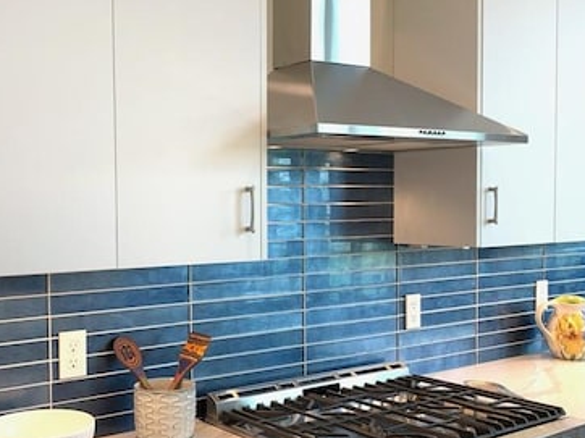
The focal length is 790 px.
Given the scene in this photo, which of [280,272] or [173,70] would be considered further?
[280,272]

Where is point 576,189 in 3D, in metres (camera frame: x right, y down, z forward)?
(0.93, -0.09, 2.68)

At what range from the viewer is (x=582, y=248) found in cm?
334

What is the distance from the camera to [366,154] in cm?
259

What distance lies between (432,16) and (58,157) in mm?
1355

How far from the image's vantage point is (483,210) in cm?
242

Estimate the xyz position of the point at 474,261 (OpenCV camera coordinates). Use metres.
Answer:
(0.66, 0.15, 2.91)

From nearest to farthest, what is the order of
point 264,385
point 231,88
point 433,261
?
1. point 231,88
2. point 264,385
3. point 433,261

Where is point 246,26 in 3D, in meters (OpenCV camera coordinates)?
(-0.11, -0.46, 1.89)

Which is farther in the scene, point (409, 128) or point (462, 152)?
point (462, 152)

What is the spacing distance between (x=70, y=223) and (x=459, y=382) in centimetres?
154

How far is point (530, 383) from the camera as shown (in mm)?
2616

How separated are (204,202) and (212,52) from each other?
0.35m

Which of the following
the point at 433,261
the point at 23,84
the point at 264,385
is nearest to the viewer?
the point at 23,84

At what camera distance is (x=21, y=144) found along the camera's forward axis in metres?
1.54

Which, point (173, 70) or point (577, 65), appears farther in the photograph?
point (577, 65)

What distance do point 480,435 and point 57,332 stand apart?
3.55ft

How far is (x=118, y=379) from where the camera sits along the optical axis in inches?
80.7

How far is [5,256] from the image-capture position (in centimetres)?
153

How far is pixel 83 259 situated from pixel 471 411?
118 centimetres

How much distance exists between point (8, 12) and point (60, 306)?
0.75 metres

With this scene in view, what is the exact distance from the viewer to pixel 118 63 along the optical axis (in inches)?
66.2

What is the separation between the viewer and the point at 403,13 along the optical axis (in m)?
2.56
